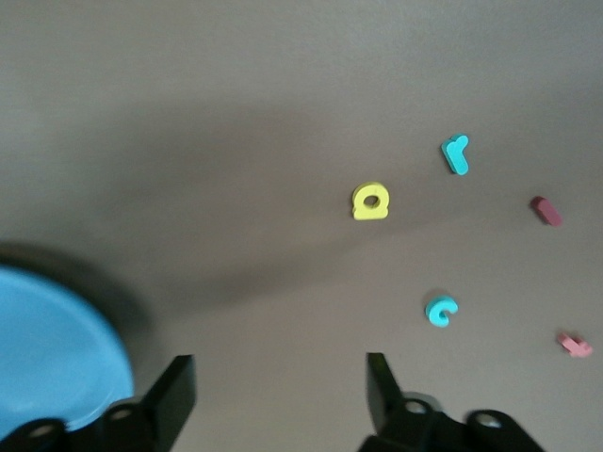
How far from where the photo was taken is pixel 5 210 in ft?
0.781

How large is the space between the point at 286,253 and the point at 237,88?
0.118 meters

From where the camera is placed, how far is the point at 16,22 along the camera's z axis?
7.82 inches

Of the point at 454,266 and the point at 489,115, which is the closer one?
the point at 489,115

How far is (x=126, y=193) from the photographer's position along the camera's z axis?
24.1 centimetres

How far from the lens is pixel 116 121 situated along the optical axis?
0.223m

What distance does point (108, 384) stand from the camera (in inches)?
11.44

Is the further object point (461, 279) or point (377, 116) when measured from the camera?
point (461, 279)

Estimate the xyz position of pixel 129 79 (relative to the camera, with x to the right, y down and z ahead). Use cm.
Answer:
(-10.4, -8.9, 21.5)

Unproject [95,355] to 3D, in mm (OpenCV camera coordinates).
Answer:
(-163, 98, 282)

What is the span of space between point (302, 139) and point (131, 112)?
107 mm

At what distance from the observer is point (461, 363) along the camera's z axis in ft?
1.083

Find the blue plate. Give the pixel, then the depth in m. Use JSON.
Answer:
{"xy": [52, 353], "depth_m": 0.280}

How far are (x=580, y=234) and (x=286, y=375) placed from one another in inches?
10.50

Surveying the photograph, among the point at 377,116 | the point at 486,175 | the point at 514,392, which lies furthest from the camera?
the point at 514,392

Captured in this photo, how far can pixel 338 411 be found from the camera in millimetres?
339

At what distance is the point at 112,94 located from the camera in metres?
0.217

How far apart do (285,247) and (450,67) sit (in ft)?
0.531
